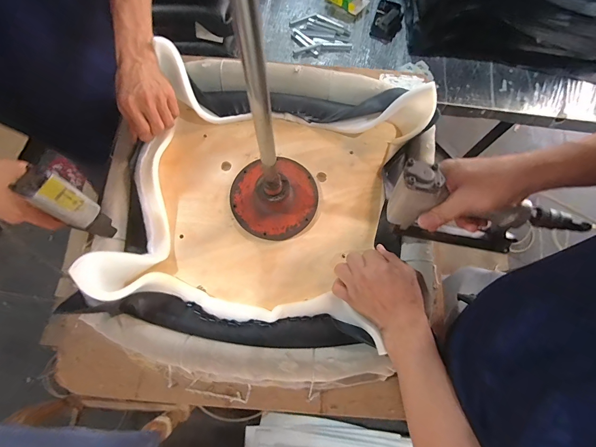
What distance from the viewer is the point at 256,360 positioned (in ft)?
1.450

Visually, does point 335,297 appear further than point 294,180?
No

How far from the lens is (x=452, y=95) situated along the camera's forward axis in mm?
1023

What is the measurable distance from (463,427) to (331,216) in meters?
0.324

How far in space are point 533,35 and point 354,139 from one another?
0.794m

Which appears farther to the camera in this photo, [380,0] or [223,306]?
[380,0]

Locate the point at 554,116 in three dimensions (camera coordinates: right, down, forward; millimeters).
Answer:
(818, -340, 1000)

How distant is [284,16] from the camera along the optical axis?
1098mm

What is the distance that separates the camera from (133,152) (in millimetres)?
524

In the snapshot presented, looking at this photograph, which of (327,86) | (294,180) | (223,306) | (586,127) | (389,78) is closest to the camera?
(223,306)

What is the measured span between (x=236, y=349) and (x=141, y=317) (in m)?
0.153

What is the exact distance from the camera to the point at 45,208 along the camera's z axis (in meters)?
0.403

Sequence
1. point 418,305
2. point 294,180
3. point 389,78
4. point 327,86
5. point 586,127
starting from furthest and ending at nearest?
point 586,127
point 389,78
point 327,86
point 294,180
point 418,305

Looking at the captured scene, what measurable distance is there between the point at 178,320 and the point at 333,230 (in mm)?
280

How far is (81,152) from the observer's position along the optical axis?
66.8 centimetres

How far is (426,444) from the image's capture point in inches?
13.30

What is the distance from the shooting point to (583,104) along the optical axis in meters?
1.017

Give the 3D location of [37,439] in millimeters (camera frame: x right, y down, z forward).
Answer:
(-627, 520, 754)

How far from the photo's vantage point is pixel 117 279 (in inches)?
18.19

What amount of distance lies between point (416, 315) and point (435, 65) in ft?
3.167

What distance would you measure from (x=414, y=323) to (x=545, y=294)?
0.515ft

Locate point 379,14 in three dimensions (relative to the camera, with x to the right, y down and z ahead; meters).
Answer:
(0.287, -0.735, 1.105)

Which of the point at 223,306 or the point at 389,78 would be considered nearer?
the point at 223,306
